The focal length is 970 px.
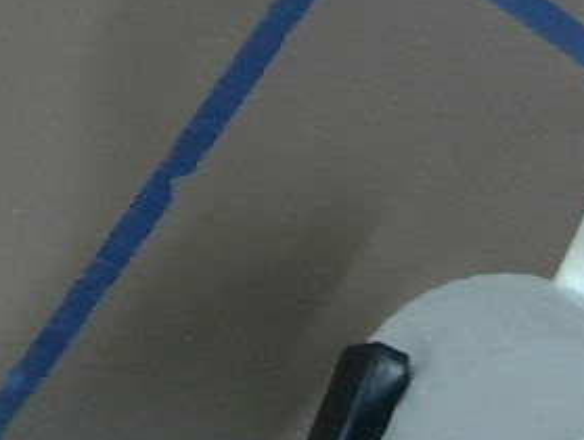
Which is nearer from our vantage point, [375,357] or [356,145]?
[375,357]

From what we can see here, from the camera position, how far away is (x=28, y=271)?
11.87 inches

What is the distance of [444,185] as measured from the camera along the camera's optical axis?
294 mm

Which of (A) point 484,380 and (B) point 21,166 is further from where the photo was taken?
(B) point 21,166

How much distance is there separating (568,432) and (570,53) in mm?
166

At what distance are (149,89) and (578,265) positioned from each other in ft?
0.439

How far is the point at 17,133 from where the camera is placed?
0.950 ft

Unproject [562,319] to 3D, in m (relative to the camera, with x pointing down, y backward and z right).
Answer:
(0.019, -0.186, 0.051)

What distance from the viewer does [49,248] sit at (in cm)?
29.9

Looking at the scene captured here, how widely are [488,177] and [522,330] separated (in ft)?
0.387

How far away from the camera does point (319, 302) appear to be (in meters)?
0.305

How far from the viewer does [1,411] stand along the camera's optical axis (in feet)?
1.031

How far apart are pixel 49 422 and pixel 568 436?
211 millimetres

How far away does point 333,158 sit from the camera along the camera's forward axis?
29.2cm

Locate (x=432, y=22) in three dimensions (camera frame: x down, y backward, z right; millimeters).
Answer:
(-58, -281, 41)

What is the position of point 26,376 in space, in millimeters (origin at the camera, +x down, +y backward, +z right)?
(48, -311, -83)

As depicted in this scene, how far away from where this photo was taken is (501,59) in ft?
0.931

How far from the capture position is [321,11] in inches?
11.01

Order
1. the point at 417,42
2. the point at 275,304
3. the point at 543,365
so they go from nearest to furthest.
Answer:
the point at 543,365 < the point at 417,42 < the point at 275,304

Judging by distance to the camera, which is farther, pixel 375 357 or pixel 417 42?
pixel 417 42

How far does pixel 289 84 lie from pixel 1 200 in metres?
0.094

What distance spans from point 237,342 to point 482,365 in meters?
0.144

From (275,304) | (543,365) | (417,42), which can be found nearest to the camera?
(543,365)
